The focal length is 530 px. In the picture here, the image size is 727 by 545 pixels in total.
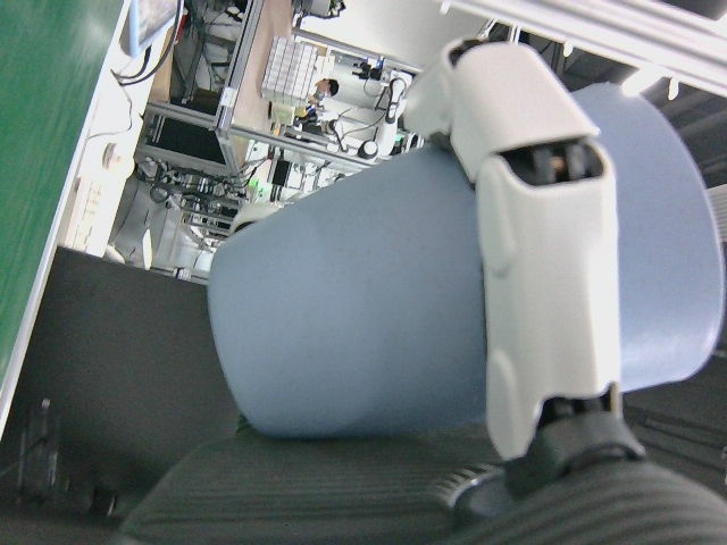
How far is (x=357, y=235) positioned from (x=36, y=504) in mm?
685

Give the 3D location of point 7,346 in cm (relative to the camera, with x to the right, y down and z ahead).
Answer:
(-17.5, 3.5, 25.6)

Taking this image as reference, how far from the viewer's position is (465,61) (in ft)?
0.32

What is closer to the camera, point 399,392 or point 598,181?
point 598,181

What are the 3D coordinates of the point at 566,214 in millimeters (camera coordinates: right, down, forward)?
(28, -9, 74)

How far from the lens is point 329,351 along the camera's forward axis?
110 millimetres

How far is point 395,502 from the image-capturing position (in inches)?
3.12

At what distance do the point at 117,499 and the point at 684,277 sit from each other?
68.0 cm

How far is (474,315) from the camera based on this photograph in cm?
10.5

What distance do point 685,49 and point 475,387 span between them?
2.165 feet

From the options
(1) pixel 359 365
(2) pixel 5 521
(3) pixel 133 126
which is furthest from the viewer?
(3) pixel 133 126

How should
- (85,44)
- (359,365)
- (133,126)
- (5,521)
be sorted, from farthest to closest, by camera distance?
(133,126), (5,521), (85,44), (359,365)

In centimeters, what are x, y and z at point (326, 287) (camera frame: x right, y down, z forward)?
(-0.8, 0.2, 11.2)

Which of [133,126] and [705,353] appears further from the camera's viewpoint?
[133,126]

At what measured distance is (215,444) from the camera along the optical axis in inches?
4.04

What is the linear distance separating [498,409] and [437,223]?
4.1cm

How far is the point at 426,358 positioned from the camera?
4.22 inches

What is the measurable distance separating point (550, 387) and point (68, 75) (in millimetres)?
281

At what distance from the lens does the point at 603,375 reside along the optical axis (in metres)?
0.07

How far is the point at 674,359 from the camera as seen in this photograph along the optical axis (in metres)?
0.11

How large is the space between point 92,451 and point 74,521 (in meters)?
0.07

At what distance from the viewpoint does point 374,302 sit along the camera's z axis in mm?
108

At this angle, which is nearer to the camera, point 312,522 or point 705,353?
point 312,522
